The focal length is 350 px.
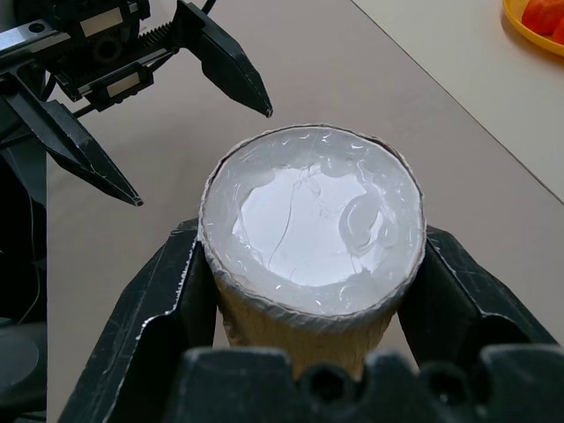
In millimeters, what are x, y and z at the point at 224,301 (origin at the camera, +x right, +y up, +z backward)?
(-13, -21, -82)

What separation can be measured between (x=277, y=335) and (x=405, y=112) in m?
0.313

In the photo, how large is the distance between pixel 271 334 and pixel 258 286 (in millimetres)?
13

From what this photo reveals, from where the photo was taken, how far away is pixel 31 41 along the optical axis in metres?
0.134

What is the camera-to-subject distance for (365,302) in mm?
68

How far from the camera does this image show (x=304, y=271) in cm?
7.2

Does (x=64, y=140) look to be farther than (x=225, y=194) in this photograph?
Yes

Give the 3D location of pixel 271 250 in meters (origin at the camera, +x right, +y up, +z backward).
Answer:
(-0.001, -0.009, -0.075)

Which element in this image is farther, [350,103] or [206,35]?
[350,103]

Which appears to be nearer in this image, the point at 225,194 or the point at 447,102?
the point at 225,194

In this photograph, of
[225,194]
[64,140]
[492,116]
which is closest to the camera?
[225,194]

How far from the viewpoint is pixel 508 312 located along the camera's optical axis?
0.061 meters

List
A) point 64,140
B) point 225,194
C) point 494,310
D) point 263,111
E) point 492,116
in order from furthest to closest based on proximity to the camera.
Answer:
point 492,116
point 263,111
point 64,140
point 225,194
point 494,310

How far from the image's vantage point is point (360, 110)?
0.342 m

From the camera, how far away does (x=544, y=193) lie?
0.269 metres

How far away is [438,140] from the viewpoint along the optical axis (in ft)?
1.018

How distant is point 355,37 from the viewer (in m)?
0.422

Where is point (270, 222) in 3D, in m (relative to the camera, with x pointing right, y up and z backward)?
(-0.002, -0.003, -0.079)

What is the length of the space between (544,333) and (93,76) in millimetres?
193

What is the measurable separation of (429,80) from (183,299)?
37.4cm

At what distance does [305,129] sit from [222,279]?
0.145ft

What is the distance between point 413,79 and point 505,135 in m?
0.108

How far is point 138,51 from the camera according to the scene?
17.8 centimetres
